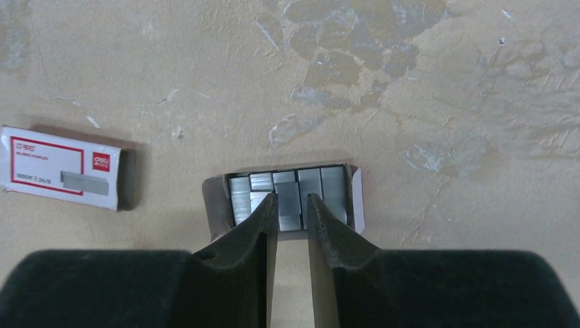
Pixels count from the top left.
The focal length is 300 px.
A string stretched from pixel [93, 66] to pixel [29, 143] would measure 5.5cm.
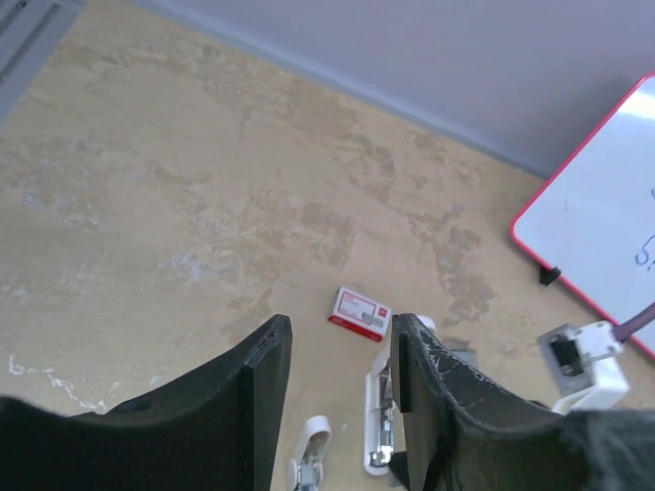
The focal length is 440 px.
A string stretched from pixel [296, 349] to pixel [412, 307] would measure 16.4cm.
